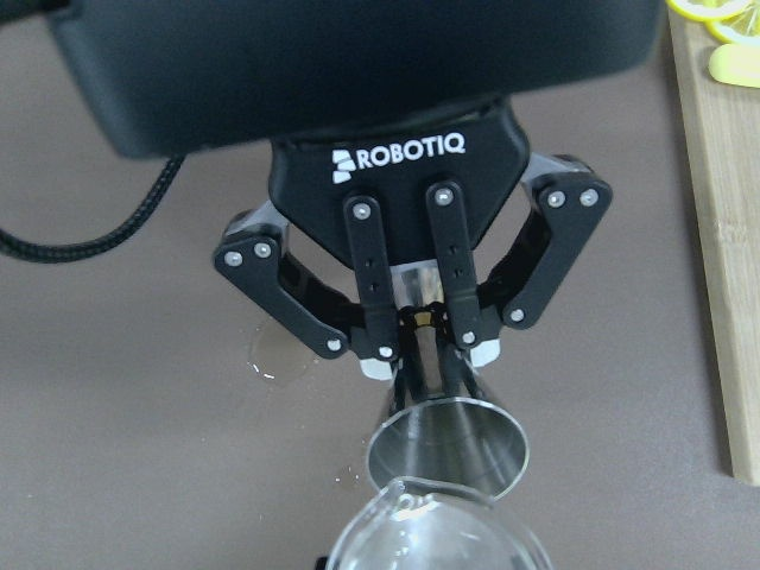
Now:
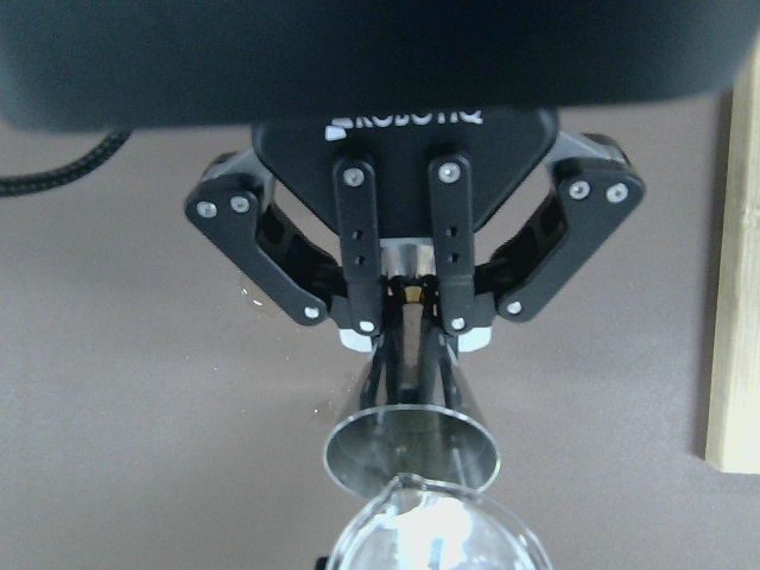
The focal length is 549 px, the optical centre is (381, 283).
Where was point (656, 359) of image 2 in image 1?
[664, 380]
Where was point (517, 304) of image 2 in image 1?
[519, 312]
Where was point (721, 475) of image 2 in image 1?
[753, 490]
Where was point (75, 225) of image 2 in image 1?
[86, 322]
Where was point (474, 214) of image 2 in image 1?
[469, 232]
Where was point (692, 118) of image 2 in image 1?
[652, 151]
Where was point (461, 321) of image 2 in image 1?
[471, 334]
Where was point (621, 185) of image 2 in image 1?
[591, 191]
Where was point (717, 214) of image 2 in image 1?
[693, 234]
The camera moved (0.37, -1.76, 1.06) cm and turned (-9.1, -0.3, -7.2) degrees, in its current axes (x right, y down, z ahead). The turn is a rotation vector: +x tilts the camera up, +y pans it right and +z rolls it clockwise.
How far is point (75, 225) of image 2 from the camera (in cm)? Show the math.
Match in image 1: (86, 322)
Lens distortion: small
With the camera's turn undone = (86, 322) rotated by (9.1, 0.3, 7.2) degrees = (91, 198)
Parallax in y = 198 − 225 = -27 px
Pixels from centre = 198 − 283 = -85 px
Depth = (focal length × move down − pixels from centre × move ahead) / parallax = (549 × (-1.76) − (-85) × 1.06) / (-27) = (-966.24 − (-90.1)) / (-27) = -876.14 / (-27) = 32.4 cm
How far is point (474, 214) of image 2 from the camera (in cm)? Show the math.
Match in image 1: (469, 232)
Lens distortion: small
With the camera's turn undone = (469, 232) rotated by (9.1, 0.3, 7.2) degrees = (486, 154)
Parallax in y = 154 − 214 = -60 px
Pixels from centre = 154 − 283 = -129 px
Depth = (focal length × move down − pixels from centre × move ahead) / parallax = (549 × (-1.76) − (-129) × 1.06) / (-60) = (-966.24 − (-136.74)) / (-60) = -829.5 / (-60) = 13.8 cm
